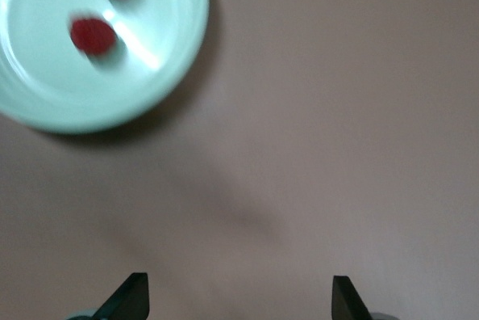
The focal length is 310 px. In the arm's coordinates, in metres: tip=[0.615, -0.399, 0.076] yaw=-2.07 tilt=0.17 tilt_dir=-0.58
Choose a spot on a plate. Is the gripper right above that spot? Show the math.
Plate: pixel (56, 90)
Spot straight below the gripper: (246, 263)
Gap right in the picture ≈ -0.147 m
Gap up in the picture ≈ 0.138 m
Picture right, in the arm's axes = (cos(yaw), sin(yaw)) = (cos(-2.07), sin(-2.07)) = (-0.479, -0.878)
Picture up, in the arm's axes = (-sin(yaw), cos(yaw)) = (0.878, -0.479)
Move = gap right × picture right + gap up × picture up = -0.147 × (-0.479, -0.878) + 0.138 × (0.878, -0.479) = (0.192, 0.063) m
Goal = tip + move = (0.615, -0.399) + (0.192, 0.063) = (0.807, -0.336) m
Length of the move = √(0.192² + 0.063²) = 0.202 m
Lined up (within 0.02 m)? 0.202 ≥ 0.02, so no
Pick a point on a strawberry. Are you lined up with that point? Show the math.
Strawberry: pixel (93, 37)
Spot straight below the gripper: (246, 263)
Gap right in the picture ≈ -0.112 m
Gap up in the picture ≈ 0.175 m
Picture right, in the arm's axes = (cos(yaw), sin(yaw)) = (cos(-2.07), sin(-2.07)) = (-0.479, -0.878)
Picture up, in the arm's axes = (-sin(yaw), cos(yaw)) = (0.878, -0.479)
Move = gap right × picture right + gap up × picture up = -0.112 × (-0.479, -0.878) + 0.175 × (0.878, -0.479) = (0.207, 0.015) m
Goal = tip + move = (0.615, -0.399) + (0.207, 0.015) = (0.822, -0.384) m
Length of the move = √(0.207² + 0.015²) = 0.208 m
Lined up (within 0.02 m)? 0.208 ≥ 0.02, so no
